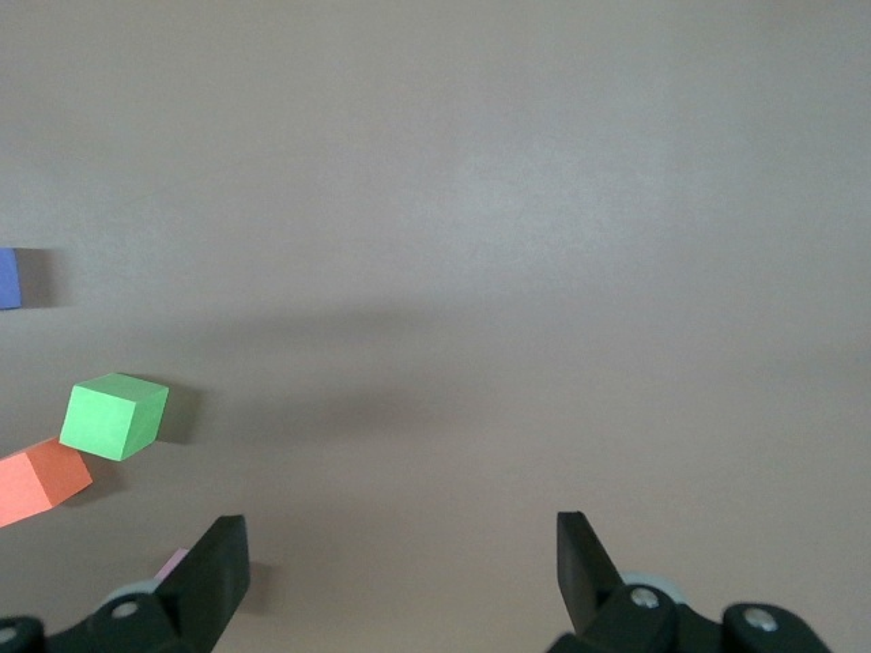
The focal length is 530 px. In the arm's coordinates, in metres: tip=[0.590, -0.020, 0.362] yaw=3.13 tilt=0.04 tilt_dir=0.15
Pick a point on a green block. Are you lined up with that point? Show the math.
Green block: pixel (116, 408)
Spot straight below the gripper: (437, 343)
Gap right in the picture ≈ -0.293 m
Gap up in the picture ≈ -0.048 m
Picture right, in the arm's axes = (cos(yaw), sin(yaw)) = (cos(3.13), sin(3.13)) = (-1.000, 0.012)
Picture up, in the arm's axes = (-sin(yaw), cos(yaw)) = (-0.012, -1.000)
Move = gap right × picture right + gap up × picture up = -0.293 × (-1.000, 0.012) + (-0.048) × (-0.012, -1.000) = (0.294, 0.044) m
Goal = tip + move = (0.590, -0.020) + (0.294, 0.044) = (0.884, 0.024) m
Distance to move = √(0.294² + 0.044²) = 0.297 m
Lined up (within 0.02 m)? 0.297 ≥ 0.02, so no
